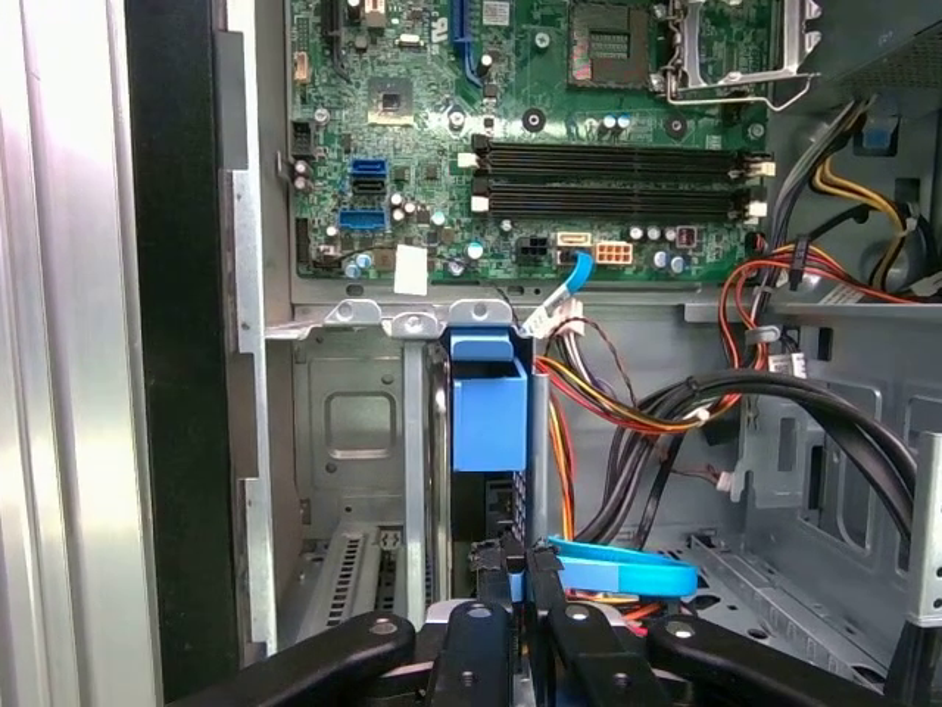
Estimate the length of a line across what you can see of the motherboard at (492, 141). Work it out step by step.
Actual span ≈ 25.1 cm
Opposite edges: (292, 141), (764, 141)
Span in the image = 764 − 292 = 472 px
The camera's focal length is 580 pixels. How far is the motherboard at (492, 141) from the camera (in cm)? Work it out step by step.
Distance from the camera = focal length × actual span / span in the image = 580 × 25.1 / 472 = 30.8 cm
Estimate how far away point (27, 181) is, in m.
0.299
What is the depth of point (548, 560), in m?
0.149
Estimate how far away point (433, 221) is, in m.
0.299
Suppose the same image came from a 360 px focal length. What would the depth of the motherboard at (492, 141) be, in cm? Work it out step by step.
Distance from the camera = focal length × actual span / span in the image = 360 × 25.1 / 472 = 19.1 cm
